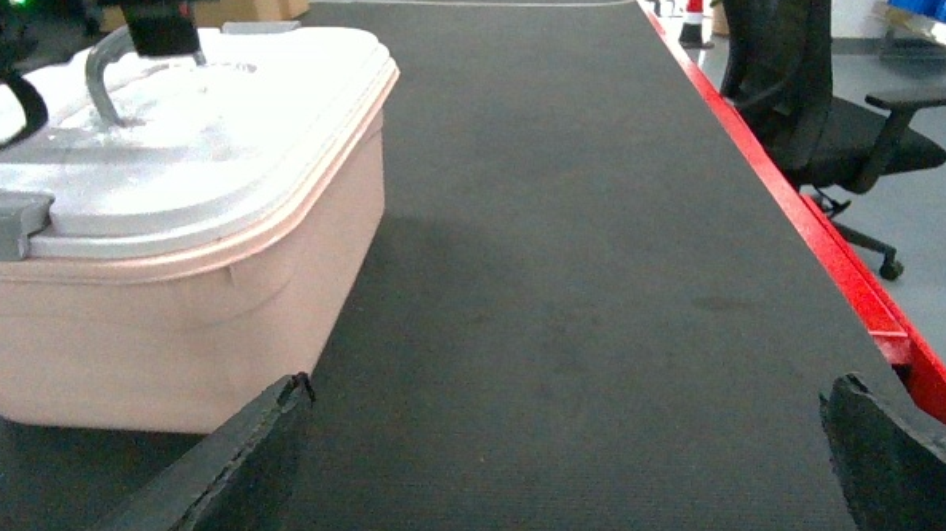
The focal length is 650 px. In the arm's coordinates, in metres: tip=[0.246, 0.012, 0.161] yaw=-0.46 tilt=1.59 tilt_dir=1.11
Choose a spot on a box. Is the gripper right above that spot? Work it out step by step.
Box: at (195, 300)
Spot straight below the gripper: below the image
Gap right in the image: about -0.154 m
Gap up in the image: about 0.165 m
Image right, in the arm's axes = (cos(yaw), sin(yaw)) = (cos(-0.46), sin(-0.46)) = (0.896, -0.444)
Image up, in the arm's axes = (-sin(yaw), cos(yaw)) = (0.444, 0.896)
Move = gap right * image right + gap up * image up = -0.154 * (0.896, -0.444) + 0.165 * (0.444, 0.896) = (-0.065, 0.216) m
New position = tip + move = (0.246, 0.012) + (-0.065, 0.216) = (0.181, 0.228) m
Length of the move = sqrt((-0.065)^2 + 0.216^2) = 0.226 m
Lined up (within 0.02 m)? 0.226 >= 0.02, so no
